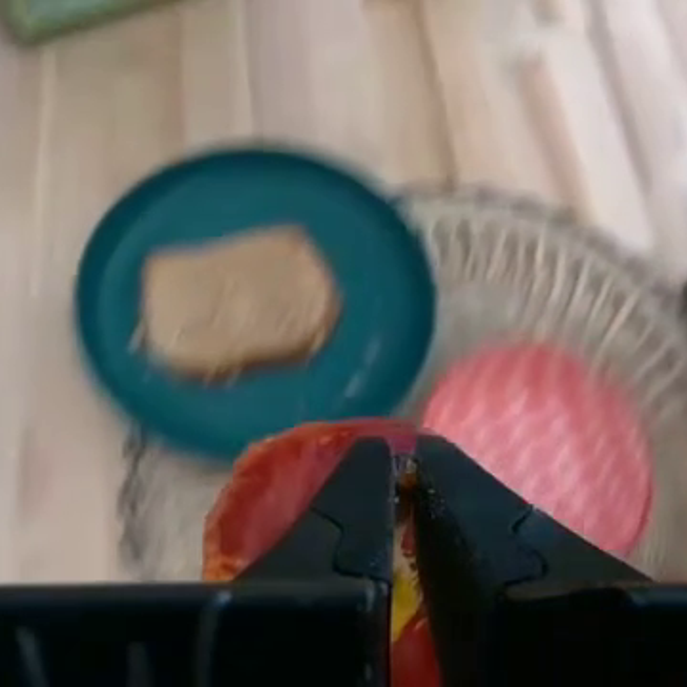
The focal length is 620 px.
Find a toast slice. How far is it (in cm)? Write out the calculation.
Pixel: (243, 304)
Endpoints: (144, 326), (332, 281)
Apparent size = sqrt((332 - 144)^2 + (326 - 281)^2) = 193 px
Physical size ≈ 11.0 cm
Depth = focal length * physical size / apparent size = 620 * 11.0 / 193 = 35.3 cm
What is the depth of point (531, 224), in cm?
42.1
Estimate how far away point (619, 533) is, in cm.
29.3
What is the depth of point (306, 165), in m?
0.39
